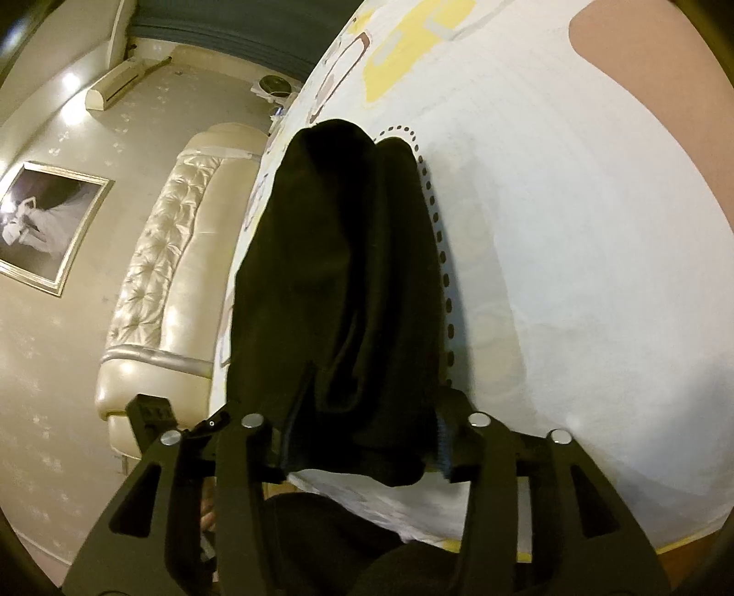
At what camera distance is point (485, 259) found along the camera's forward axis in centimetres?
10.5

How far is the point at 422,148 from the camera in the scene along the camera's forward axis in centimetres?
15.8

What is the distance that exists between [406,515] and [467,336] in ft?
0.315

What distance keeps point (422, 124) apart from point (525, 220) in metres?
0.114

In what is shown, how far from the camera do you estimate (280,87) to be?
79.15 inches

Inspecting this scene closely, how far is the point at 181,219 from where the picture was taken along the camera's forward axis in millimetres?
1165

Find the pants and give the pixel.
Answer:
(340, 275)

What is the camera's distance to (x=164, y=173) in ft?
4.620

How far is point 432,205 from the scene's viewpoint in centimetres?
14.0

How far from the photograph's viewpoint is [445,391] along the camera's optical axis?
92mm

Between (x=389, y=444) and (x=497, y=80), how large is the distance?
0.182 metres

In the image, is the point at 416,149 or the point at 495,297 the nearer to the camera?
the point at 495,297

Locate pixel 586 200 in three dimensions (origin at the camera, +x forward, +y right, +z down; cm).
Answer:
(7.0, 7.4, -3.2)

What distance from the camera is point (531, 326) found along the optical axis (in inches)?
3.27

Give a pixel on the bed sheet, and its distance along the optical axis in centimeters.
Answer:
[573,230], 7.4 centimeters

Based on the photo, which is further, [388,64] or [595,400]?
[388,64]

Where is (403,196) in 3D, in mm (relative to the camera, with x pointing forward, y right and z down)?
(129, 17, -47)

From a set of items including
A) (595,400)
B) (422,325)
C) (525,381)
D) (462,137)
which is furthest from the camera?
(462,137)

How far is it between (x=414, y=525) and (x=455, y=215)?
0.155 metres

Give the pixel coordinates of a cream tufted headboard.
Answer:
(151, 297)
